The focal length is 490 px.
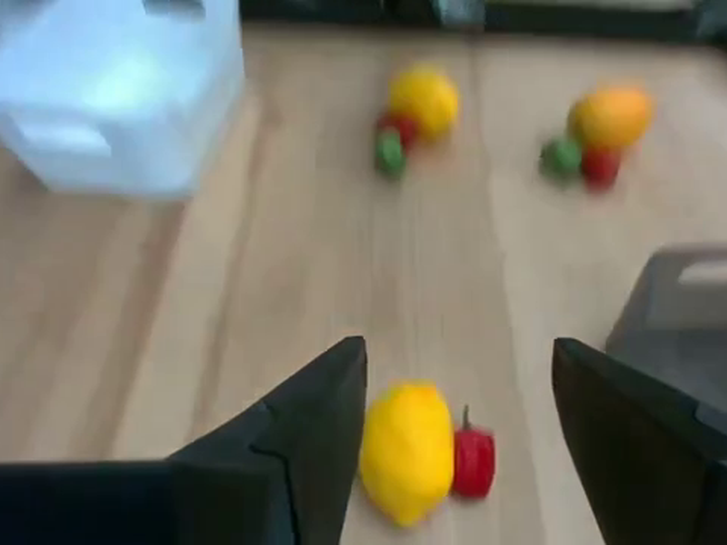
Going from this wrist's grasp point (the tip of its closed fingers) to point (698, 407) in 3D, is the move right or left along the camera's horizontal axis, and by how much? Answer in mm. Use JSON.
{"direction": "right", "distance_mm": 30}

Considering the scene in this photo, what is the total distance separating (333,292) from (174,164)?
15.4cm

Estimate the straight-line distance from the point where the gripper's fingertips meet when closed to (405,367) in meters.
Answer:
0.203

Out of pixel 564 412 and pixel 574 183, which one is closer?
pixel 564 412

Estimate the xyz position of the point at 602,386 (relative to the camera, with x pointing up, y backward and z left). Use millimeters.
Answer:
(-19, -79, -40)

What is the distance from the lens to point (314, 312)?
33.0 cm

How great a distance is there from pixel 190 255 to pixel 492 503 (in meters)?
0.256

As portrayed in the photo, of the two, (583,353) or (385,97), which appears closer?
(583,353)

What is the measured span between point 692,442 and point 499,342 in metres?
0.260

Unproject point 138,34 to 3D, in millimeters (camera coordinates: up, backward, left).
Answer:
(209, -450, 195)

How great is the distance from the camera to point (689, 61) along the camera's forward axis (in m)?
0.516

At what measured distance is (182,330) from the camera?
32.3 centimetres

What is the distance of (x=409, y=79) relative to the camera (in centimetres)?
41.3

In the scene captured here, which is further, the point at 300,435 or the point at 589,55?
the point at 589,55

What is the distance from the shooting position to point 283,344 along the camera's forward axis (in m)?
0.317

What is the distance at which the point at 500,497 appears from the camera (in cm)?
26.0

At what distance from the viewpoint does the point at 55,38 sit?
1.316ft

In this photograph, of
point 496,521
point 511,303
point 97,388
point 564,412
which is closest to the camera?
point 564,412

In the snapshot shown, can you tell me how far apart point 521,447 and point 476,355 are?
0.062 metres

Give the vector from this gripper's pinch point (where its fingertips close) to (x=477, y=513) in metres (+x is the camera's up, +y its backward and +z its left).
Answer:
(-0.110, -0.148, -0.039)

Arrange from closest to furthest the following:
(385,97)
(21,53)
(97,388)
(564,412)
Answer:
(564,412) < (97,388) < (21,53) < (385,97)

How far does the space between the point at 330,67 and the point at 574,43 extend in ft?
0.912

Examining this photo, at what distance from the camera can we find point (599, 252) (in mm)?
358

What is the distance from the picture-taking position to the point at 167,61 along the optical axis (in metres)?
0.407

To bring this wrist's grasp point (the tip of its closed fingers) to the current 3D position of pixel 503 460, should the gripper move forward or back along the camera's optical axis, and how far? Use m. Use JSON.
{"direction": "forward", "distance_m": 0.164}

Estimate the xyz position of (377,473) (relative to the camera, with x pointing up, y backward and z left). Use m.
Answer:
(-0.095, -0.231, -0.007)

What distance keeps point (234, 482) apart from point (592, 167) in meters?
0.412
